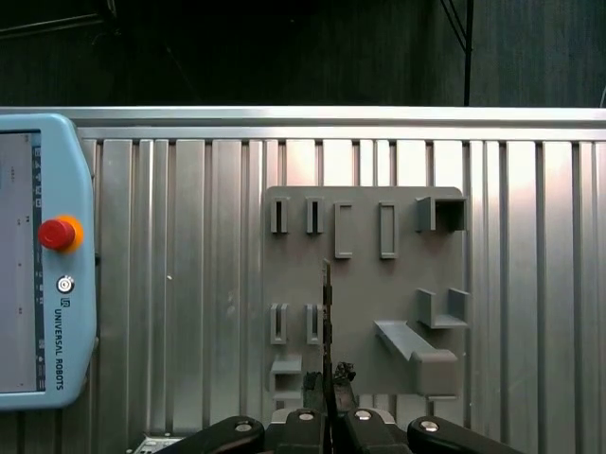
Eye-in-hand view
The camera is 0.40 meters above the table.
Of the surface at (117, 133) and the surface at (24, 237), the surface at (24, 237) is higher.
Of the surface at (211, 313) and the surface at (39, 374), the surface at (211, 313) is lower.
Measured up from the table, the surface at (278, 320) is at 0.02 meters.
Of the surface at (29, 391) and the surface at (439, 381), the surface at (439, 381) is higher.
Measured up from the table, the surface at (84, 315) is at 0.03 meters.
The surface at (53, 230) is 0.05 meters above the table.
